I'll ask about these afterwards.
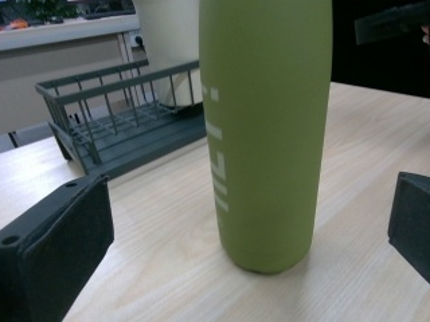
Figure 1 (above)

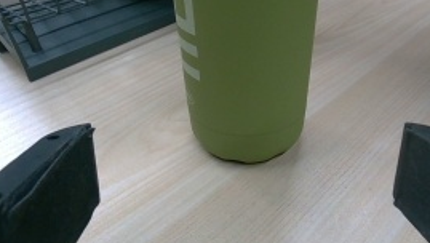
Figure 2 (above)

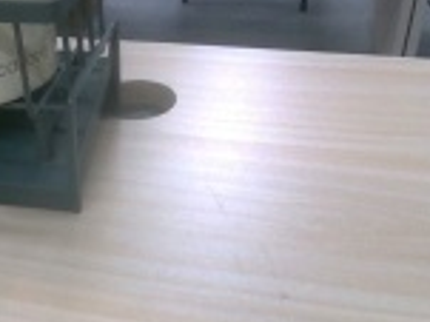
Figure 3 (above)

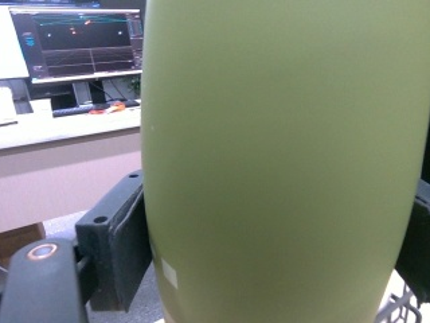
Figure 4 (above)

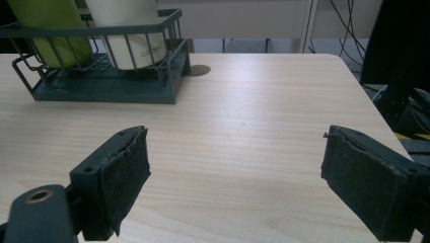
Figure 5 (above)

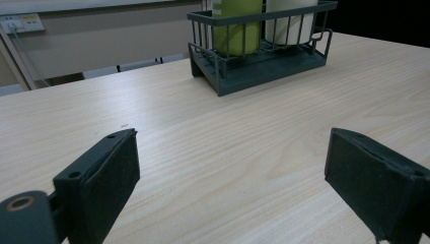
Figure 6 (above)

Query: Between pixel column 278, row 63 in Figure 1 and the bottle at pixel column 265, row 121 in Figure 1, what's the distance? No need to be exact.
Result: about 3 cm
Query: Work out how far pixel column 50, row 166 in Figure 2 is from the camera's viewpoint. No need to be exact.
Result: about 7 cm
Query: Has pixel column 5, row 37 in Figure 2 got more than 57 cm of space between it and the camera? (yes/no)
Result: no
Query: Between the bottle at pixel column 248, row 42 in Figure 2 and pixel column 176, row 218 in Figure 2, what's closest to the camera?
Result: the bottle at pixel column 248, row 42 in Figure 2
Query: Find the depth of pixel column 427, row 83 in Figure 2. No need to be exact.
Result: about 25 cm
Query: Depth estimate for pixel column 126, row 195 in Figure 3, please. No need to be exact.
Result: about 30 cm
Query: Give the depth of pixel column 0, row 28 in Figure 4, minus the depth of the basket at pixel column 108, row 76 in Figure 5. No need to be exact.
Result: 313 cm
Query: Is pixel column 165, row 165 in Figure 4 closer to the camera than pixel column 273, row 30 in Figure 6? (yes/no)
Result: yes
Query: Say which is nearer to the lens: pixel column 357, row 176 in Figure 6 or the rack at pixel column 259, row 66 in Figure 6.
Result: pixel column 357, row 176 in Figure 6
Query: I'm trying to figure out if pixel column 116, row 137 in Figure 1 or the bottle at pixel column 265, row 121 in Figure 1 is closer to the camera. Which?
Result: the bottle at pixel column 265, row 121 in Figure 1
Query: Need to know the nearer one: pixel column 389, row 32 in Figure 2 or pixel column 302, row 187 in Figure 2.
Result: pixel column 302, row 187 in Figure 2
